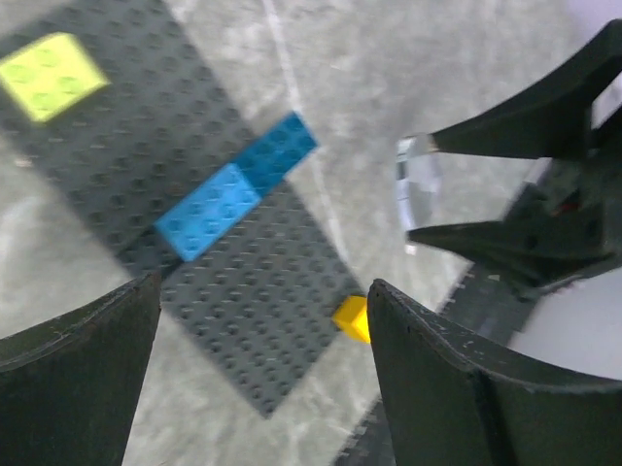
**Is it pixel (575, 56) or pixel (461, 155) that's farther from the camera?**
Pixel (461, 155).

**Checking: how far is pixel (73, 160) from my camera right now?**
22.9 cm.

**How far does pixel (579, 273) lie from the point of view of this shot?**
20.8 cm.

